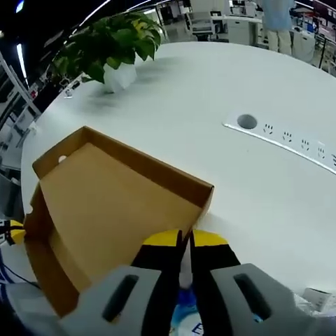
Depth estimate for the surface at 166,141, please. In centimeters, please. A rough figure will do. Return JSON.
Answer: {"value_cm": 28}
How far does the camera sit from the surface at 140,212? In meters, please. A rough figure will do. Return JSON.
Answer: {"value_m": 0.17}
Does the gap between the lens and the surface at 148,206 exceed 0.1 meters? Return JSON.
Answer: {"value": true}
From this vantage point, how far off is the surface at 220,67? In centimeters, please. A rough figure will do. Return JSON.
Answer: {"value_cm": 37}
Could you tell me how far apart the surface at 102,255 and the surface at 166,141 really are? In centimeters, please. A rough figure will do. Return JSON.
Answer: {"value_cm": 22}
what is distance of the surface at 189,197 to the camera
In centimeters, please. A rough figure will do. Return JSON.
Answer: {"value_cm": 17}
